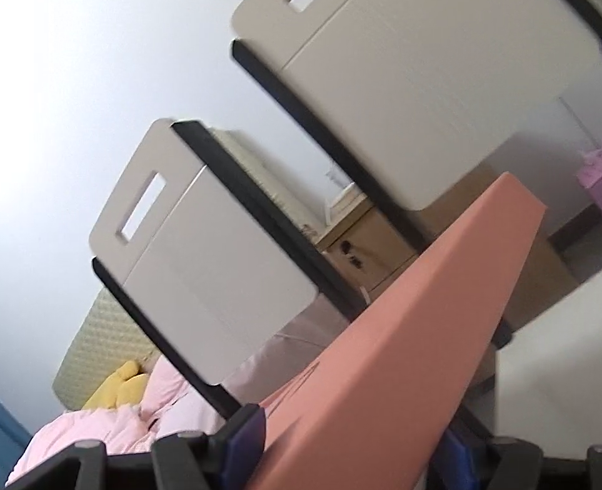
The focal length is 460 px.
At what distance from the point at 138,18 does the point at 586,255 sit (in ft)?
5.38

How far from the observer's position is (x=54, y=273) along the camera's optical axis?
2013 mm

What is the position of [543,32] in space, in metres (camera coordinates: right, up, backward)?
(0.242, 0.230, -0.403)

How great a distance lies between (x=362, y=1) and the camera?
466 millimetres

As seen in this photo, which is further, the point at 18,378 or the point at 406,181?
the point at 18,378

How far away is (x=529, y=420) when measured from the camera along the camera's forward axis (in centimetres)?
36.4

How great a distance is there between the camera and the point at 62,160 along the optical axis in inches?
69.79

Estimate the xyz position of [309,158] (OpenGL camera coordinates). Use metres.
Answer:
(0.025, 0.272, -1.456)

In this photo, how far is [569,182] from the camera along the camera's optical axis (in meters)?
1.22

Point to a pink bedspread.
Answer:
[84, 435]

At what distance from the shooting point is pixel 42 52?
1641mm

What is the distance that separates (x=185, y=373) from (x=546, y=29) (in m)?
0.72

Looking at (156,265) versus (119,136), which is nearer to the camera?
(156,265)

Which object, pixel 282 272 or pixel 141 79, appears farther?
pixel 141 79

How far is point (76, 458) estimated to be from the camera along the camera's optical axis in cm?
7.9

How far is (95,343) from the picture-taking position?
1.95 meters

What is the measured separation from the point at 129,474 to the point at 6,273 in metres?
2.60

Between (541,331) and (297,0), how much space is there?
0.48m
